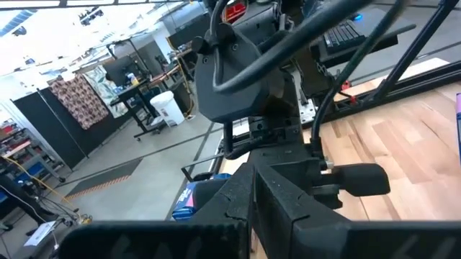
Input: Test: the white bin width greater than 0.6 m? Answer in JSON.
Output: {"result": false}
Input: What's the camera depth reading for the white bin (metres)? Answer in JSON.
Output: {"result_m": 4.28}
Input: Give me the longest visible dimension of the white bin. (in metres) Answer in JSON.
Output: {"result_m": 0.63}
